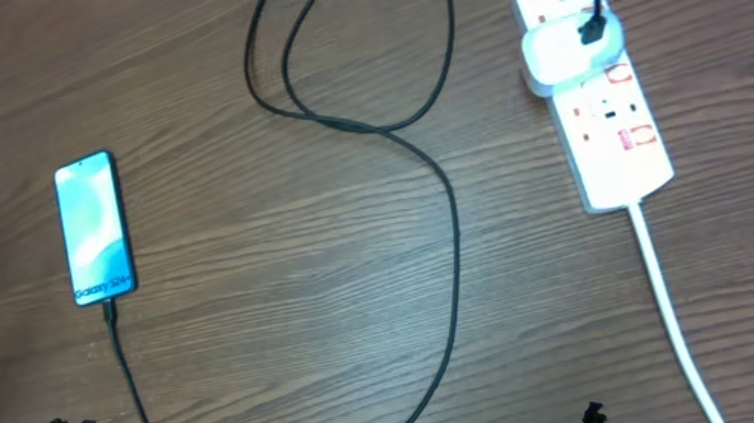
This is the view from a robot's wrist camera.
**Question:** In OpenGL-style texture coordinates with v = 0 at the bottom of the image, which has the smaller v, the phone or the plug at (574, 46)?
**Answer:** the phone

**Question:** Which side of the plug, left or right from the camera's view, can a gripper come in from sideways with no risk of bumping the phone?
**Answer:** right

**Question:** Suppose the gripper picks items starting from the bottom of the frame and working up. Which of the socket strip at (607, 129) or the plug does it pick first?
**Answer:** the socket strip

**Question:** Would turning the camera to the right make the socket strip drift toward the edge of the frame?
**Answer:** no

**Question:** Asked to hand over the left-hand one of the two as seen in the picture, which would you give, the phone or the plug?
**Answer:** the phone

